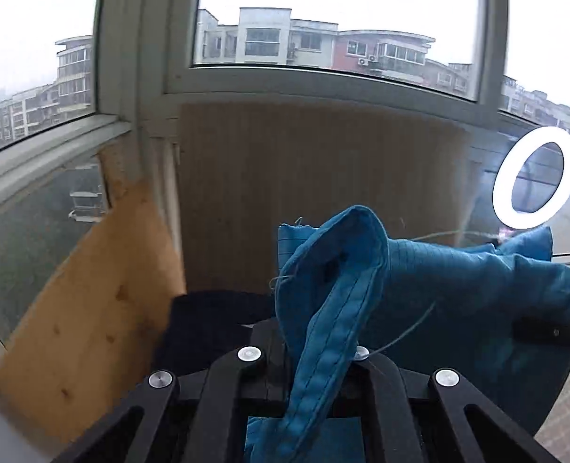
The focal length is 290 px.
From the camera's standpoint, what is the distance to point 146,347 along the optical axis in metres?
0.35

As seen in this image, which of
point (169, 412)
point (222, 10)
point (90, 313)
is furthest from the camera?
point (222, 10)

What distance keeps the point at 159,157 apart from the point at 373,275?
1.406 feet

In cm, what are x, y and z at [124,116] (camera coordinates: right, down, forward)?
(-25.0, -17.0, 36.7)

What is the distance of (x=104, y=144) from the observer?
1.123 ft

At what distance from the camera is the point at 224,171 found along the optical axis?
41.6 cm

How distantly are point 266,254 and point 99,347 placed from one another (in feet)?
0.96

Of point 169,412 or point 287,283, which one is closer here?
point 169,412

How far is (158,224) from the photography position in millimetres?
465

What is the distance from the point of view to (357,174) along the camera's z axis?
1.402ft

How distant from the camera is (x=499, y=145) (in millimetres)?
470

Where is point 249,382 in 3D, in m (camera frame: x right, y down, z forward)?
(-0.011, 0.043, 0.073)

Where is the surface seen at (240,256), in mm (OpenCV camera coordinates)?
(-72, 41, 467)

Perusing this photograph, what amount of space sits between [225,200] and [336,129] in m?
0.20

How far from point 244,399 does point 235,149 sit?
0.38 m

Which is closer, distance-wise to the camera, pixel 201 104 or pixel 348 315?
pixel 348 315

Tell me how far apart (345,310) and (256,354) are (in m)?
0.03

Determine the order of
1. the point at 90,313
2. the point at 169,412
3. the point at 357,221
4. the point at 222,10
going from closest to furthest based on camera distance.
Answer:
the point at 169,412
the point at 357,221
the point at 90,313
the point at 222,10

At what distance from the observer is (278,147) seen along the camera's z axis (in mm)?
408

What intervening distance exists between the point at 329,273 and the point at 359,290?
1.2 centimetres

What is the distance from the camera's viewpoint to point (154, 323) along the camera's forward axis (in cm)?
38.7

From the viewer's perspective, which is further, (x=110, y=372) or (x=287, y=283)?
(x=110, y=372)

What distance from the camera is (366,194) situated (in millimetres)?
440
